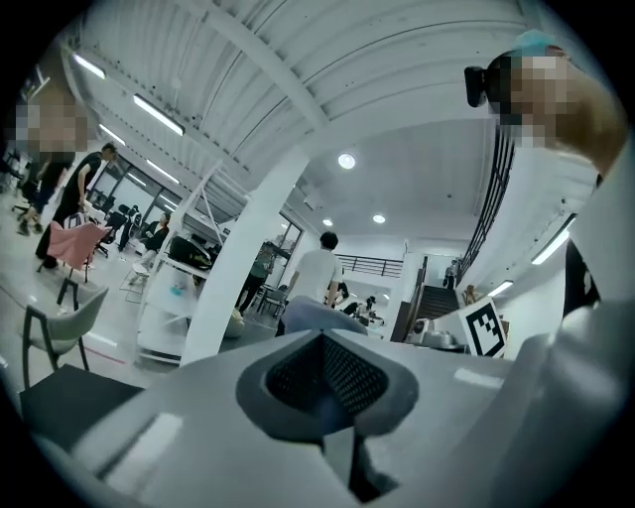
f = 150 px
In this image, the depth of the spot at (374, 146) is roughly 332.1 centimetres.
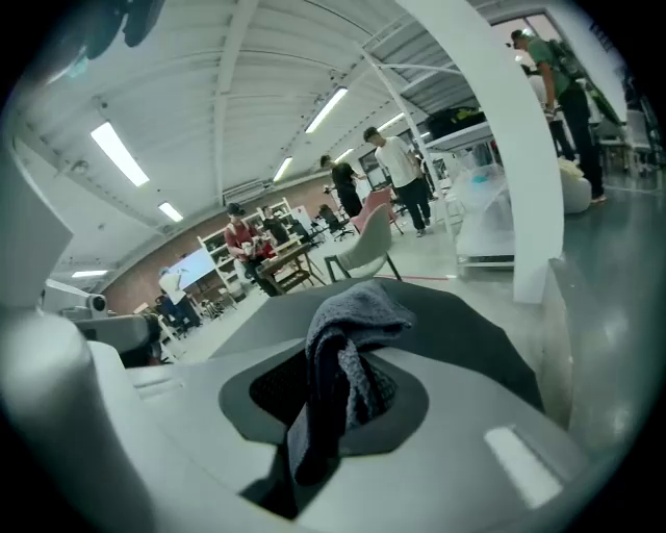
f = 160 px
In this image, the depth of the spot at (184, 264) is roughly 359.8 centimetres.
